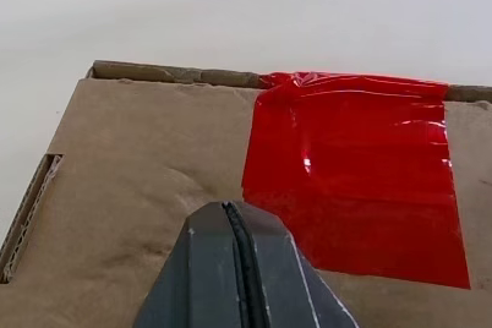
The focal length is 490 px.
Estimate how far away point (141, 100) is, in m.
0.13
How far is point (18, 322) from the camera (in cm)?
9.4
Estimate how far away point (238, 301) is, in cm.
6.3
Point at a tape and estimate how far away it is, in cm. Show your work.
Pixel: (360, 175)
Endpoints: (246, 162), (454, 185)
Apparent size = sqrt((454 - 246)**2 + (185 - 162)**2) = 209 px
Real size ~ 4.6 cm
Distance from the camera = focal length * real size / apparent size = 490 * 4.6 / 209 = 10.8 cm
